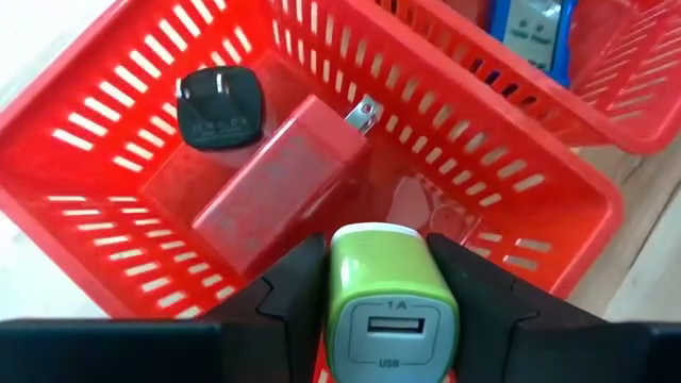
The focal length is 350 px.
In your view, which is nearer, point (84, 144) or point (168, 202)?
point (84, 144)

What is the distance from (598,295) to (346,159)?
0.125 meters

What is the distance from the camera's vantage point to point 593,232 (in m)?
0.091

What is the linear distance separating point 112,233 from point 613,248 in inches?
7.68

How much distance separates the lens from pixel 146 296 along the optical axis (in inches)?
3.92

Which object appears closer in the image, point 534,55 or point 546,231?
point 546,231

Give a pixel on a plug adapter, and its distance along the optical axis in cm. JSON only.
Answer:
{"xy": [218, 106], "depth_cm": 11.8}

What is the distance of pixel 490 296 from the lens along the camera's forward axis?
2.61 inches

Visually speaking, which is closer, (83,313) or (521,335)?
(521,335)

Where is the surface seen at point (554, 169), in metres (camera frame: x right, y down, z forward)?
(0.060, -0.007, 0.097)

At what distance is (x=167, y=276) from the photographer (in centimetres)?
11.5

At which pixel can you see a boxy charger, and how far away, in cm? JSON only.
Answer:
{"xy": [279, 182], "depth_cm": 10.3}

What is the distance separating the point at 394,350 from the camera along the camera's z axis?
7.3 cm

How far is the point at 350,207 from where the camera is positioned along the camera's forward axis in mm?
148

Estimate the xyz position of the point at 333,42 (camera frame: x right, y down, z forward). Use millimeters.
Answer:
(-3, -54, 122)

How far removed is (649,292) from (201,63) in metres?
0.207

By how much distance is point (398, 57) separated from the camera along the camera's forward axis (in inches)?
4.16

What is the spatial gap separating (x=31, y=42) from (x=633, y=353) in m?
0.243

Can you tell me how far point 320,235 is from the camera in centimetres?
10.4
